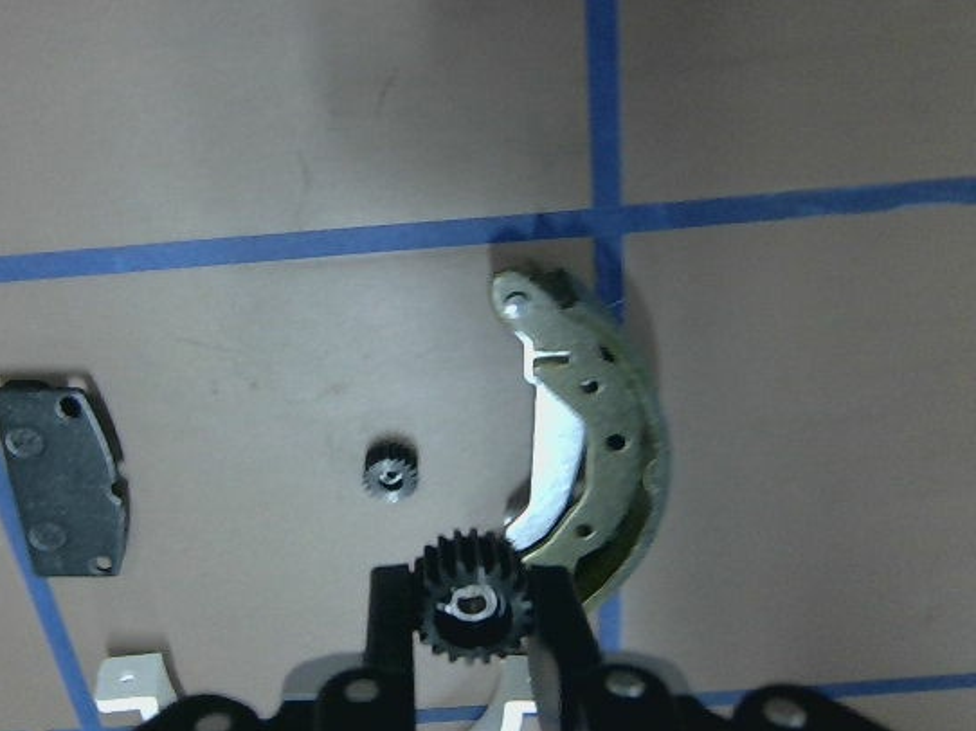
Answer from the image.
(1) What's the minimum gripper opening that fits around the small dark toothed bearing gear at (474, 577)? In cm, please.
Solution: 1.9 cm.
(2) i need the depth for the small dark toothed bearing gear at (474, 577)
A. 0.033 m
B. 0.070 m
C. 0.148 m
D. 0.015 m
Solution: C
